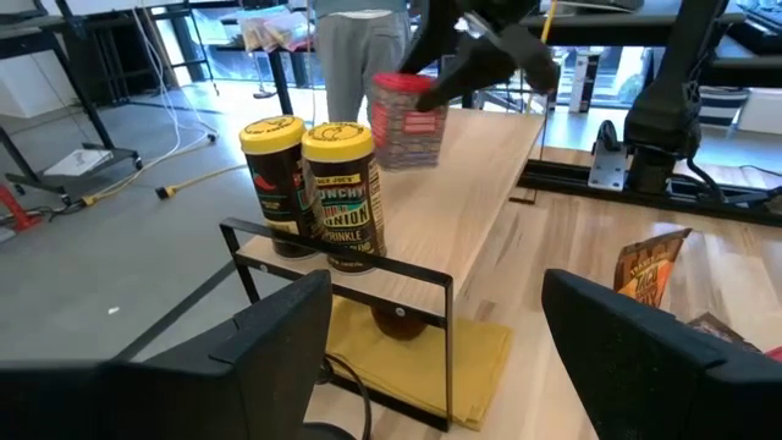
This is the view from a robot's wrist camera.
**The yellow-lidded spice jar seen at (x=337, y=142): how wide, in meters? Round it. Number only.**
0.04

**Quick question, how long is the yellow lid seen at (x=270, y=135), in meters? Round it. Number only.**
0.04

**Need to know the nearer one: the yellow cloth seen at (x=400, y=367) or the yellow-lidded spice jar seen at (x=337, y=142).**
yellow-lidded spice jar

